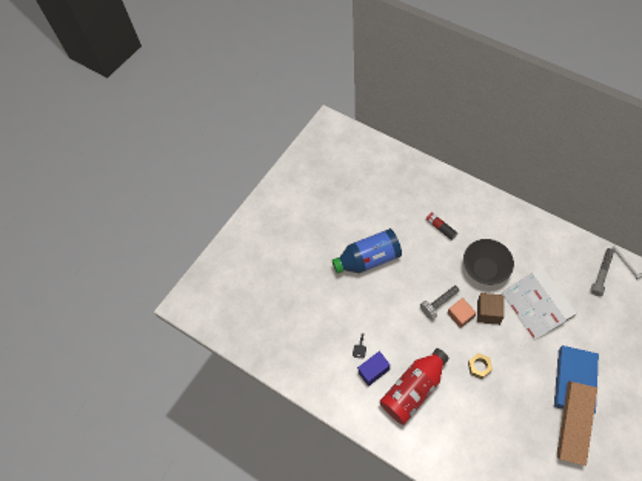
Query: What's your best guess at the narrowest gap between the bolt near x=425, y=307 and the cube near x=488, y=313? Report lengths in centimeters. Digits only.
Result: 4
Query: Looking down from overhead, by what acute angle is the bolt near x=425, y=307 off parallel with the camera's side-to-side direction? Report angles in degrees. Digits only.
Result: 36
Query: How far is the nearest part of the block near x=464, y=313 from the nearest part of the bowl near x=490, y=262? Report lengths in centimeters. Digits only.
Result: 4
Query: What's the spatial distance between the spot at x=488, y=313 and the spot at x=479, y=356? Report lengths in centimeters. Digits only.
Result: 8
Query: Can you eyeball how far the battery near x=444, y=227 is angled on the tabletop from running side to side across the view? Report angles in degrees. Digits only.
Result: 46
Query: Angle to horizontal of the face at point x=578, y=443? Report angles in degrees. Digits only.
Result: 18
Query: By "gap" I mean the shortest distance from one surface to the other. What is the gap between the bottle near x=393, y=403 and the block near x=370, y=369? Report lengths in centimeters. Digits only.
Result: 3
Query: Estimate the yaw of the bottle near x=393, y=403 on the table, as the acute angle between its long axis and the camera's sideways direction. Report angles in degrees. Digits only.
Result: 46
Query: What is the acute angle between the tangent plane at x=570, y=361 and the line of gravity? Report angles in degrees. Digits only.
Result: 89
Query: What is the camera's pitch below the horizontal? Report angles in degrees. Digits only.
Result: 62
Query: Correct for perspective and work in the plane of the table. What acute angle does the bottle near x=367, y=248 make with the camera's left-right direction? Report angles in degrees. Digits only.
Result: 22
